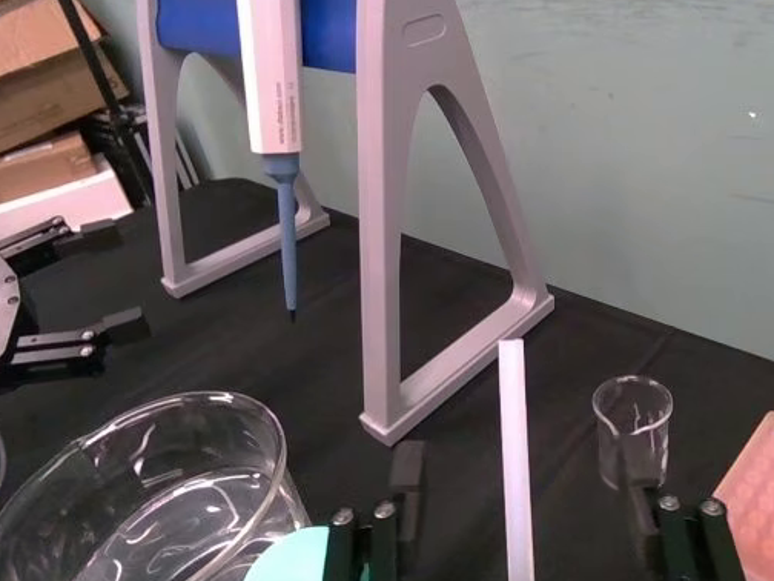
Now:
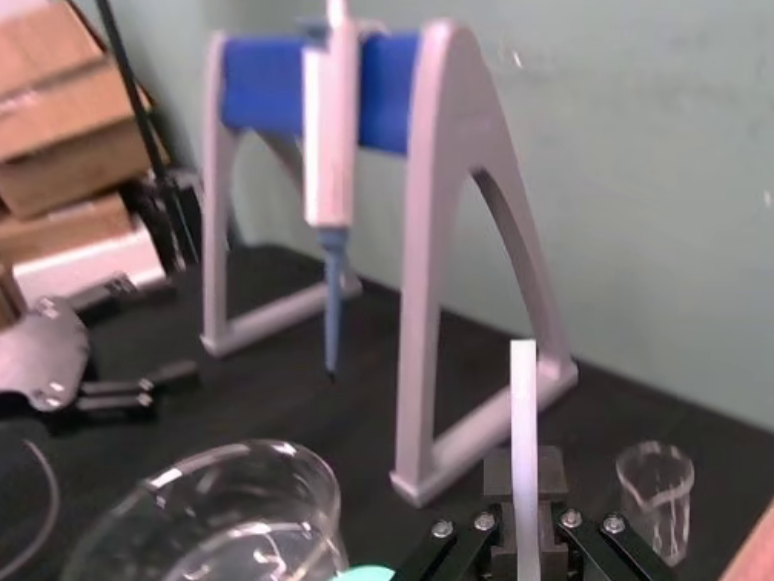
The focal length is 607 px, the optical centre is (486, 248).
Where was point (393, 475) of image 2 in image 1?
[362, 415]
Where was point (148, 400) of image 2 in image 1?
[89, 351]
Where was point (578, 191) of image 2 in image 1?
[554, 113]
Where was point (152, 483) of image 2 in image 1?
[86, 443]
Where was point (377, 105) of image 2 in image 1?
[319, 14]
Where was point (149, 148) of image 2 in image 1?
[99, 81]
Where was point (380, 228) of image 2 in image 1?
[351, 159]
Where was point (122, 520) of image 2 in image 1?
[46, 489]
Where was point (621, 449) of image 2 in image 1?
[597, 384]
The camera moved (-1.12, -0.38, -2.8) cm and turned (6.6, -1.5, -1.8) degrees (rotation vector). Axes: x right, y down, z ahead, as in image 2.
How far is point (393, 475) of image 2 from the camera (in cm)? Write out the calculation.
In image 1: (362, 415)
Lens distortion: small
Without the rotation = (362, 415) rotated by (-6.6, 1.5, 1.8) degrees = (367, 488)
Parallax in x = 367 - 393 = -26 px
Pixels from centre = 367 - 486 = -119 px
Depth = (focal length × move right - pixels from centre × move ahead) / parallax = (607 × (-1.12) - (-119) × (-2.8)) / (-26) = (-679.84 - 333.2) / (-26) = -1013.04 / (-26) = 39.0 cm
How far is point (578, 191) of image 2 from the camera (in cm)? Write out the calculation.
In image 1: (554, 113)
Lens distortion: small
Without the rotation = (554, 113) rotated by (-6.6, 1.5, 1.8) degrees = (572, 187)
Parallax in x = 572 - 578 = -6 px, too small to triangulate
Depth by eye ≈ 77.7 cm
